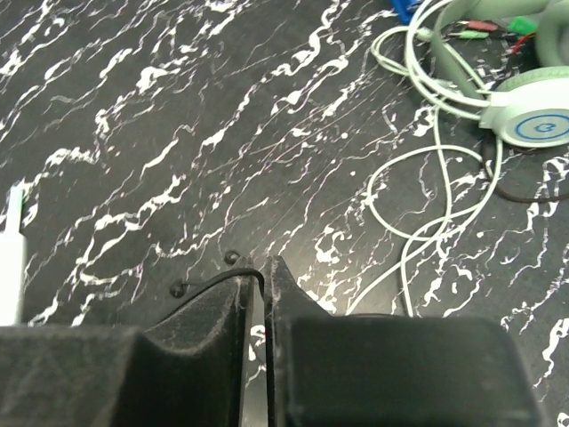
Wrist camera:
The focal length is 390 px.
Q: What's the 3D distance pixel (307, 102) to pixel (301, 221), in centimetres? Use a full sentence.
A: Going straight from pixel (307, 102) to pixel (301, 221) covers 15.1 cm.
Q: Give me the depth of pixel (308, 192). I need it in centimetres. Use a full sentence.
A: The z-distance from the camera to pixel (308, 192) is 44.6 cm.
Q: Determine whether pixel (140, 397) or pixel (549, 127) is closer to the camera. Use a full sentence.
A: Of pixel (140, 397) and pixel (549, 127), the lower depth value goes to pixel (140, 397).
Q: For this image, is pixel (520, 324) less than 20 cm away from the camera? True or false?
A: false
